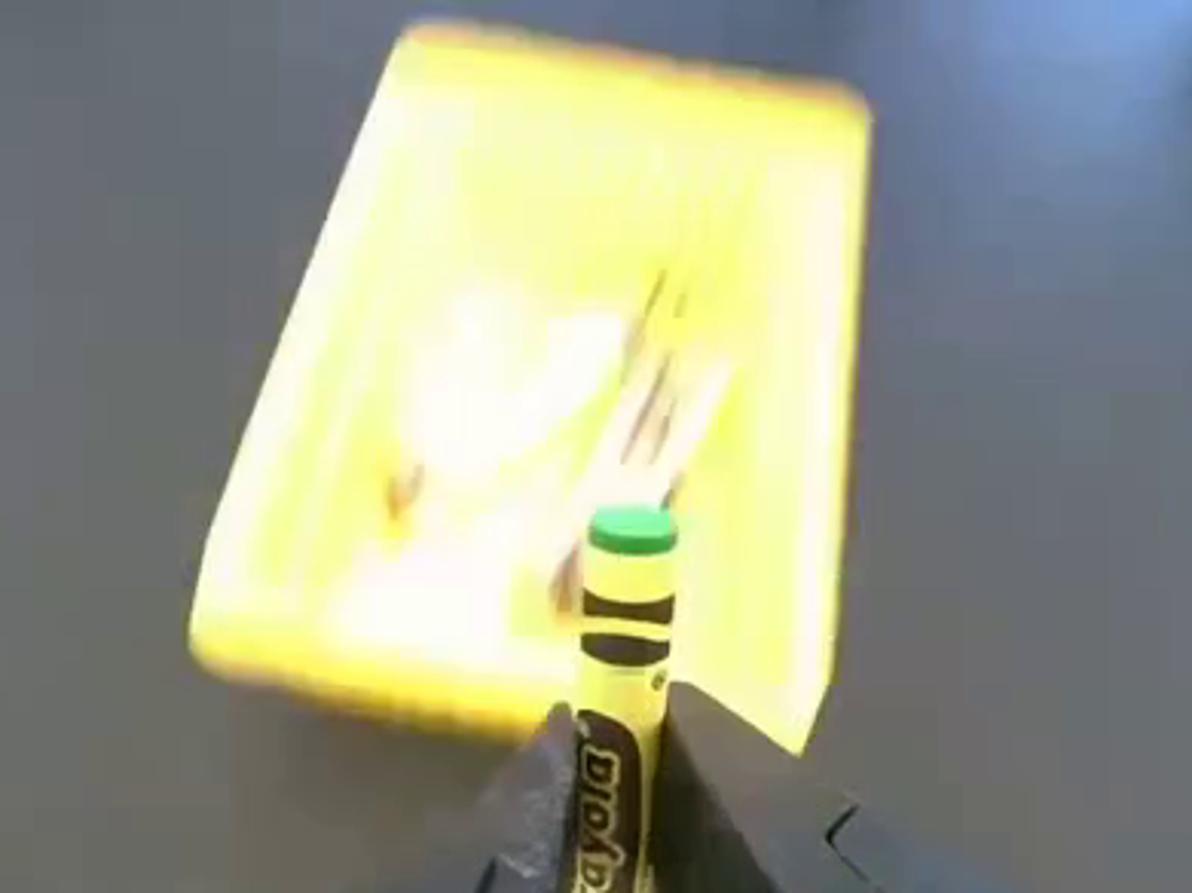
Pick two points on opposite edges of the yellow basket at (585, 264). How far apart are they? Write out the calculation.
True size: about 11.2 cm
Edge pixels: (280, 346), (844, 440)
Size in the image = sqrt((844 - 280)^2 + (440 - 346)^2) = 572 px
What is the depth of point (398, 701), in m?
0.188
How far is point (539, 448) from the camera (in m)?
0.252
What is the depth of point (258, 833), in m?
0.215
